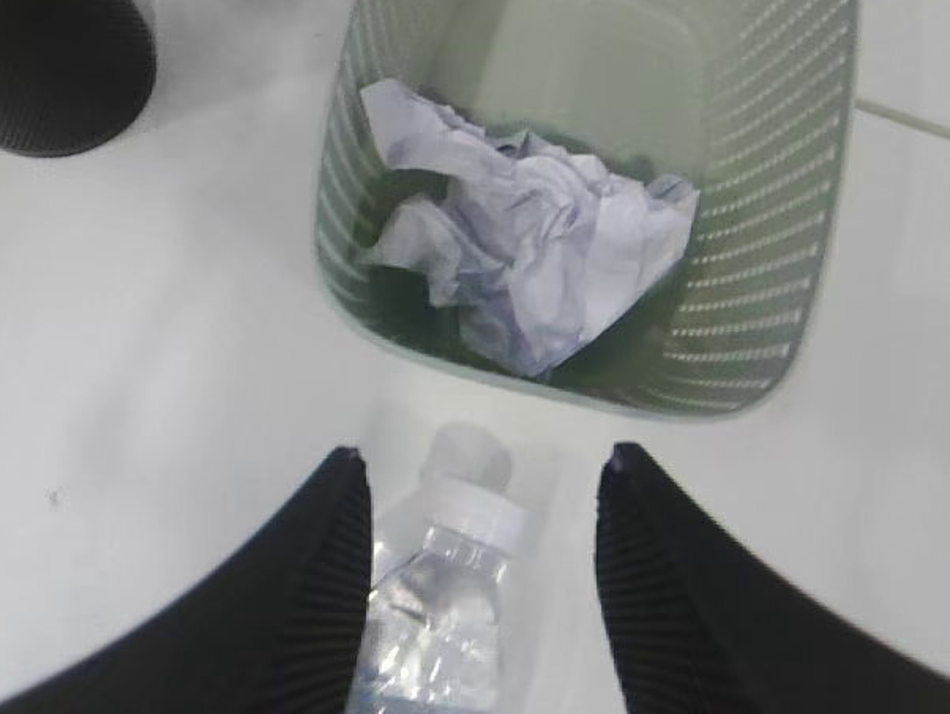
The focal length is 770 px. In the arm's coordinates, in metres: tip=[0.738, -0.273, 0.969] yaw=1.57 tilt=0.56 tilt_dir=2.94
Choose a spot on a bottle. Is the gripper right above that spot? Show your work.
Bottle: pixel (431, 659)
Spot straight below the gripper: (417, 427)
Error right in the picture: about 0.002 m
Error up in the picture: about -0.067 m
Picture right, in the arm's axes = (cos(yaw), sin(yaw)) = (cos(1.57), sin(1.57)) = (0.001, 1.000)
Picture up, in the arm's axes = (-sin(yaw), cos(yaw)) = (-1.000, 0.001)
Move = error right * picture right + error up * picture up = 0.002 * (0.001, 1.000) + (-0.067) * (-1.000, 0.001) = (0.067, 0.002) m
New position = tip + move = (0.738, -0.273) + (0.067, 0.002) = (0.805, -0.271) m
Distance to move = sqrt(0.067^2 + 0.002^2) = 0.067 m
Lined up (within 0.02 m)? 0.067 >= 0.02, so no
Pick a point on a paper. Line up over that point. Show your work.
Paper: pixel (543, 244)
Spot straight below the gripper: (417, 427)
Error right in the picture: about 0.038 m
Error up in the picture: about 0.060 m
Picture right, in the arm's axes = (cos(yaw), sin(yaw)) = (cos(1.57), sin(1.57)) = (0.001, 1.000)
Picture up, in the arm's axes = (-sin(yaw), cos(yaw)) = (-1.000, 0.001)
Move = error right * picture right + error up * picture up = 0.038 * (0.001, 1.000) + 0.060 * (-1.000, 0.001) = (-0.060, 0.038) m
New position = tip + move = (0.738, -0.273) + (-0.060, 0.038) = (0.678, -0.235) m
Distance to move = sqrt((-0.060)^2 + 0.038^2) = 0.071 m
Lined up before the move (within 0.02 m)? 0.071 >= 0.02, so no
